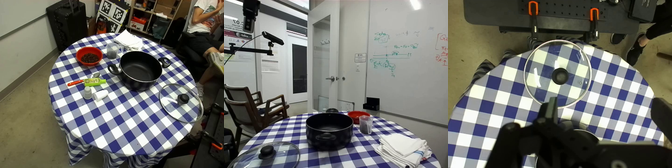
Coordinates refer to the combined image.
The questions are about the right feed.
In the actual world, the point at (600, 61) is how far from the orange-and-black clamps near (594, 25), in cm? 13.3 centimetres
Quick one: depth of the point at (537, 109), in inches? 25.0 inches
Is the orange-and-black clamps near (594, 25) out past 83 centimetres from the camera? no
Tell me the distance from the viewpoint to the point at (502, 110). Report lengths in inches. 24.3 inches
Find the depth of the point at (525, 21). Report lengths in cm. 58.0 centimetres
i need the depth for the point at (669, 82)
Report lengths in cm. 164.9 centimetres
